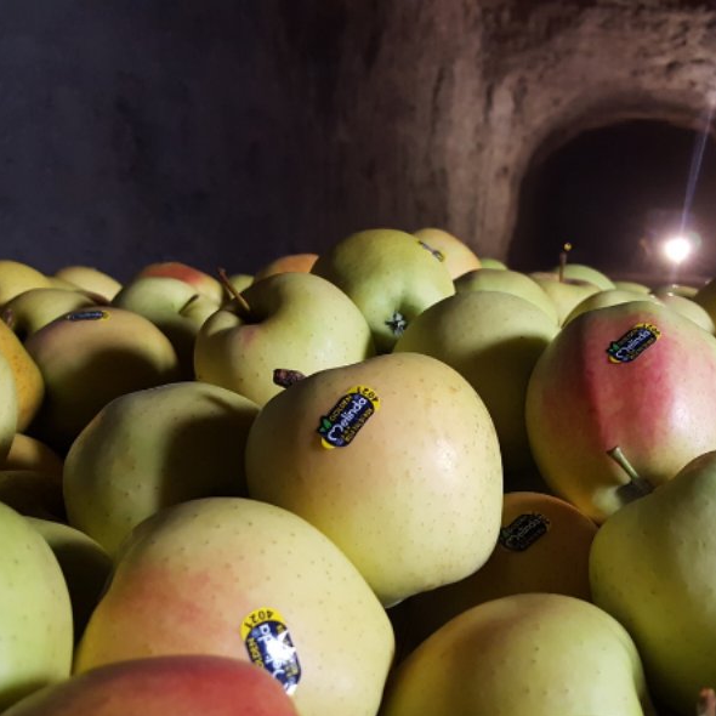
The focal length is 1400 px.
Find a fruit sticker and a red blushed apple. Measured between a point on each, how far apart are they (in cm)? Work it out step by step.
Fruit sticker: at (272, 647), depth ≈ 36.2 cm
Red blushed apple: at (628, 402), depth ≈ 46.9 cm
Gap in the image plane ≈ 12.3 cm
Depth gap = 46.9 - 36.2 = 10.7 cm
Distance = √(gap in the image plane² + depth gap²) = √(12.3² + 10.7²) = 16.3 cm
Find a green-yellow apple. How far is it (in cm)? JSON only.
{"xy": [386, 469], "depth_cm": 41.8}
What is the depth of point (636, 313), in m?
0.496
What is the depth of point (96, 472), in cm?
44.2
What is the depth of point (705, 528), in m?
0.399
